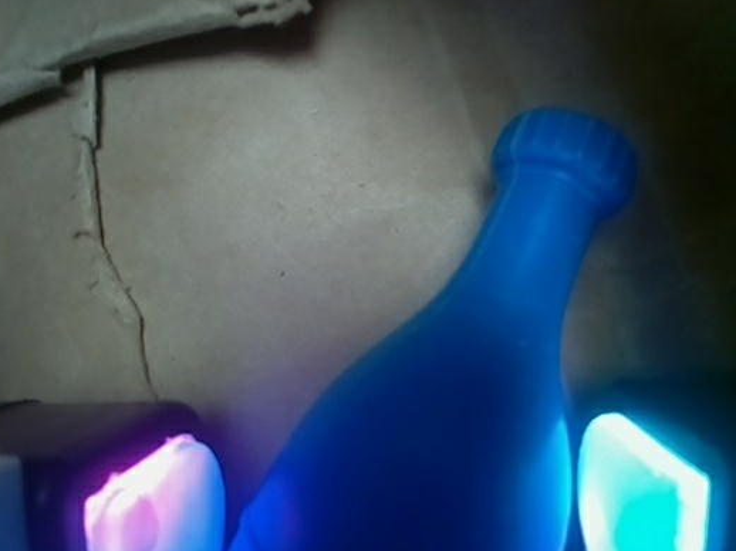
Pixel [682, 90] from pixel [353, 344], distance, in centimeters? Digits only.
6.3
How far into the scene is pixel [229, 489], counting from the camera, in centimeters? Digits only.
7.1
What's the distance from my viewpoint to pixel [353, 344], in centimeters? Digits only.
7.0
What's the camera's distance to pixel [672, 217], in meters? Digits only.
0.067
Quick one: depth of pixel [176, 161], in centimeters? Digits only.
7.4
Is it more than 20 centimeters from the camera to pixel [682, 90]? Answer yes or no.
No.
